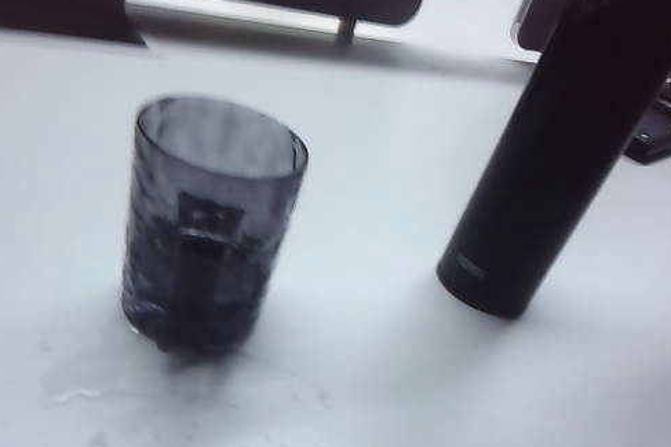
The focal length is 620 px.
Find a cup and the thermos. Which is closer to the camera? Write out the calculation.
Cup: pixel (212, 224), depth ≈ 25.7 cm
Thermos: pixel (562, 135), depth ≈ 33.9 cm
Comparison: 25.7 < 33.9
Closer to the camera: cup
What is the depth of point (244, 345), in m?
0.319
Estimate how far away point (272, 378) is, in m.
0.305
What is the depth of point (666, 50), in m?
0.307
